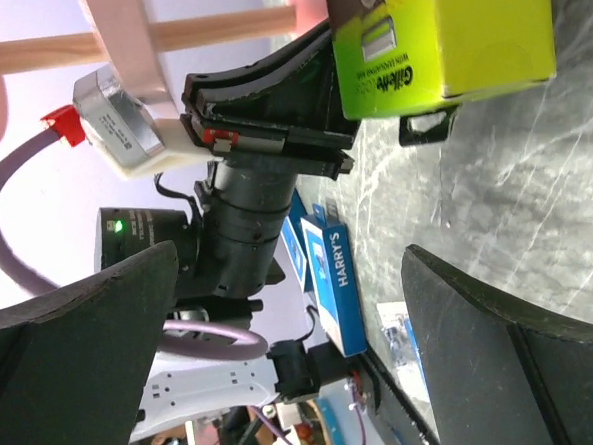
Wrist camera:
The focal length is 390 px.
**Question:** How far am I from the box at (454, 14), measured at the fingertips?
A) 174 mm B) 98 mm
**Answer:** B

